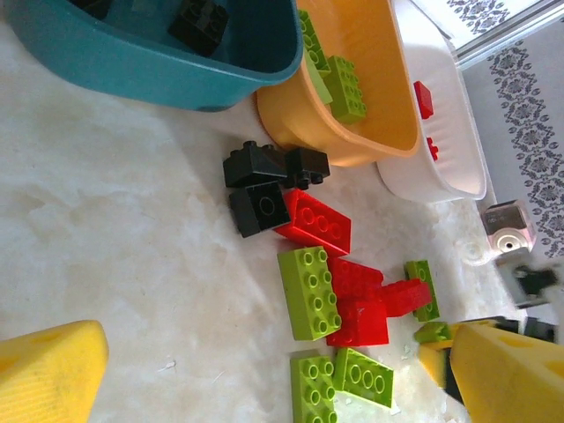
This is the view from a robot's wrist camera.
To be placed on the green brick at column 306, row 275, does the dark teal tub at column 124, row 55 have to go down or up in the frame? down
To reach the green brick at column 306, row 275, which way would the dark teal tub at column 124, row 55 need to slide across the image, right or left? right
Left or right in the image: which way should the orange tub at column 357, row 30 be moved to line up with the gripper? left
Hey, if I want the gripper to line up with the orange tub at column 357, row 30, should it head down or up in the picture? up
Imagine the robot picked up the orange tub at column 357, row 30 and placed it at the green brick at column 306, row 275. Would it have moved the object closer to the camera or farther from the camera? closer
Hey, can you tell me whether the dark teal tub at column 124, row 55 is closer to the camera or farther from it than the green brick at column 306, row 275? closer
